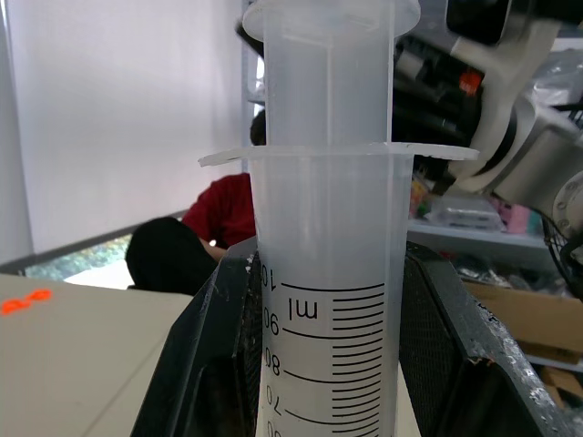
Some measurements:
hey which is further back, the point at <424, 53> or the point at <390, 364> -> the point at <424, 53>
Please give distance of the syringe barrel at <322, 274> from the point at <390, 364>. -> 0.030 meters
Find the depth of the point at <315, 299>. -> 0.078 meters
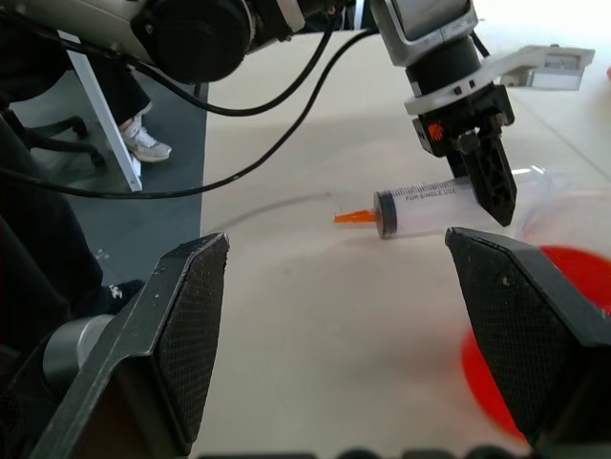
hey which is further back, the syringe at <450, 202> or the point at <238, 220> -> the point at <238, 220>
Please give distance of the syringe at <450, 202> from the point at <441, 142>. -> 0.042 meters
Find the depth of the point at <441, 142>. -> 0.262 meters
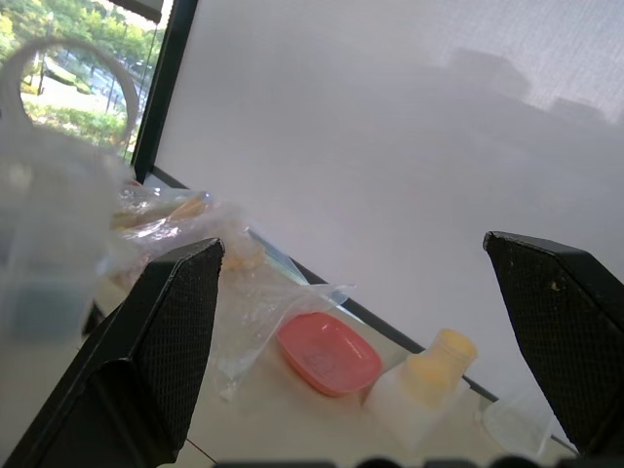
Please give distance of the pink bowl at <330, 353> from the yellow-capped bottle at <429, 375>. -> 0.131 meters
Find the depth of the pink bowl at <330, 353>. -> 0.524 meters
